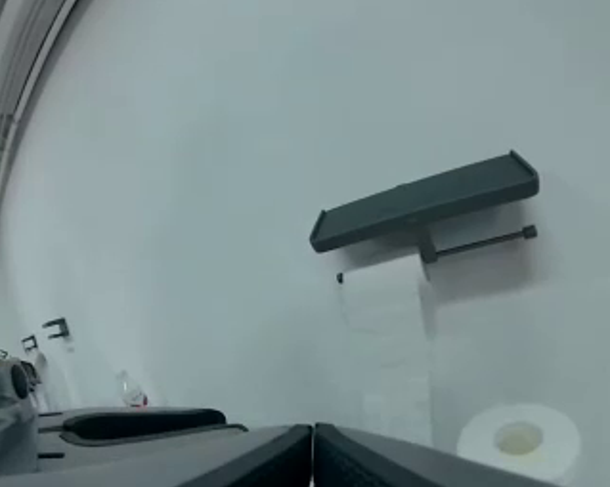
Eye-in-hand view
### Based on this photo, what's the distance between the spot at pixel (530, 316) and the spot at pixel (87, 119)?
(a) 1446 millimeters (b) 13815 millimeters (c) 6511 millimeters (d) 3069 millimeters
(a)

### If you measured from the camera, how much farther would the spot at pixel (87, 119) be than the spot at pixel (232, 178)?
(a) 612 millimeters (b) 381 millimeters
(b)

### What's the depth to the spot at pixel (87, 304)?
(a) 5498 millimeters (b) 3165 millimeters (c) 1822 millimeters (d) 1049 millimeters
(d)

### Which of the two, the spot at pixel (530, 268) or the spot at pixel (211, 218), is further from the camera?
(a) the spot at pixel (530, 268) (b) the spot at pixel (211, 218)
(b)

### Range to the spot at pixel (530, 316)?
(a) 589 millimeters (b) 337 millimeters
(b)

